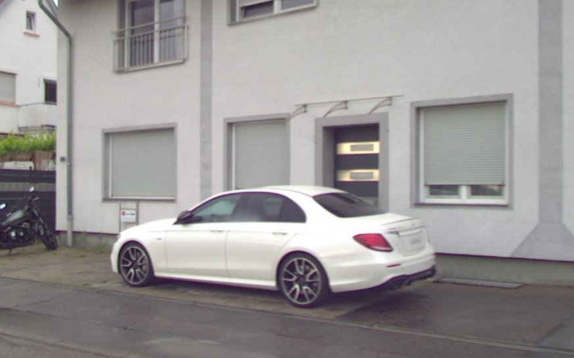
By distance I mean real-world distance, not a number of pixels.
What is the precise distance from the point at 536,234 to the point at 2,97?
19569 millimetres

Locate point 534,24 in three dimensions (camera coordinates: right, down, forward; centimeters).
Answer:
(340, -208, 962)

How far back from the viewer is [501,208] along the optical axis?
987 cm

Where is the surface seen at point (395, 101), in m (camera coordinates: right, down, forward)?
(1.70, -1.19, 10.73)

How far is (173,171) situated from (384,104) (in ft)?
16.0

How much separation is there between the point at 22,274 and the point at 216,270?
3.86 meters

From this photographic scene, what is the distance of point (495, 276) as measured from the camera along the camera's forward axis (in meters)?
9.74

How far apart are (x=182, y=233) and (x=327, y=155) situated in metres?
3.43

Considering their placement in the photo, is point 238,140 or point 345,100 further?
point 238,140

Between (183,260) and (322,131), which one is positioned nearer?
(183,260)

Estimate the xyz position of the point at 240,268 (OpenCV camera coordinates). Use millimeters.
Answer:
(-616, 1134, 8583)

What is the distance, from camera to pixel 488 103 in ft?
33.3

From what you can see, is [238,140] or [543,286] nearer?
[543,286]

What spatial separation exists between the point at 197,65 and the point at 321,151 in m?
3.33

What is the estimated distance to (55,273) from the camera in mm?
10749

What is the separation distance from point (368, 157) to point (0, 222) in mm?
7844

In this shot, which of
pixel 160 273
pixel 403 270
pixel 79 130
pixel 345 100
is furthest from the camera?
pixel 79 130

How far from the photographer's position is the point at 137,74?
13.9 m

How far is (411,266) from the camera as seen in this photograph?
25.9ft

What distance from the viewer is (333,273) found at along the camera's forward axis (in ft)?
25.6

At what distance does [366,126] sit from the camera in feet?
37.5

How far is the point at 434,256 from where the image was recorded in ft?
27.8

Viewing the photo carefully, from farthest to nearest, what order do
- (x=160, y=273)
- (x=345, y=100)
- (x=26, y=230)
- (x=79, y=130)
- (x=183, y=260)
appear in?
(x=79, y=130) → (x=26, y=230) → (x=345, y=100) → (x=160, y=273) → (x=183, y=260)
